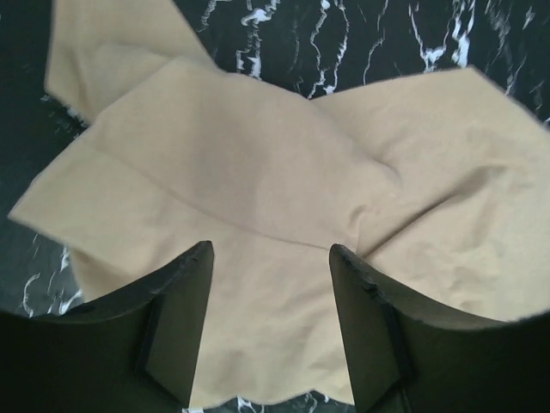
Along the gripper's pointing direction, the tan cloth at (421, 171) lies ahead of the fingertips by 15.0 cm.
The TCP must translate sideways to align with the tan cloth, by 13.7 cm right.
